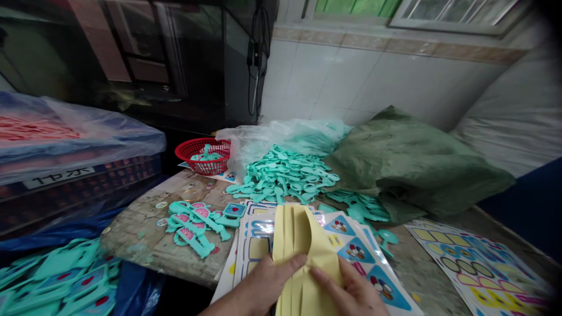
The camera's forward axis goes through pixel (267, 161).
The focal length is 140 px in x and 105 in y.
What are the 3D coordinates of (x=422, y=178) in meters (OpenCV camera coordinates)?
(0.437, 0.064, 0.389)

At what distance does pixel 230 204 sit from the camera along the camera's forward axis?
39.3 cm

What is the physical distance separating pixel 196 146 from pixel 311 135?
487 mm

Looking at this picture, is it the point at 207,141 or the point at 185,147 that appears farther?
the point at 207,141

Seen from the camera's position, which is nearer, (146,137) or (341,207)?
(341,207)

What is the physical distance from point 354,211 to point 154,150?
2.518 feet

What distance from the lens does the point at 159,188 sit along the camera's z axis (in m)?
0.427

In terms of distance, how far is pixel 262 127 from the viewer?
18.85 inches

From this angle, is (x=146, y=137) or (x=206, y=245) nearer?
(x=206, y=245)

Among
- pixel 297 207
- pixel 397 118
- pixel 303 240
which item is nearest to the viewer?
pixel 303 240

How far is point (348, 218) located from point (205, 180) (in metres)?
0.460

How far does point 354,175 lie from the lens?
0.469m

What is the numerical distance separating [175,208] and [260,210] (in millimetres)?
221

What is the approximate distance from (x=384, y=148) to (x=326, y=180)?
0.277 meters

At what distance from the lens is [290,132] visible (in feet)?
1.777

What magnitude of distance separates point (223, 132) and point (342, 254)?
532 millimetres

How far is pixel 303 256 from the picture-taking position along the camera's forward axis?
0.222 meters

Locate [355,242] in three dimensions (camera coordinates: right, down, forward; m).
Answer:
(0.190, 0.232, 0.298)

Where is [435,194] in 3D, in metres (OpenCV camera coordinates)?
(0.535, 0.138, 0.440)

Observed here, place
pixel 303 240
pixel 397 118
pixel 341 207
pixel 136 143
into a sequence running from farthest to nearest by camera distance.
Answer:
pixel 397 118
pixel 136 143
pixel 341 207
pixel 303 240

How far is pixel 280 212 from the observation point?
27.1 centimetres

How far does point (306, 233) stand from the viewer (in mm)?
230

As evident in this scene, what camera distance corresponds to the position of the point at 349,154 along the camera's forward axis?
1.778ft
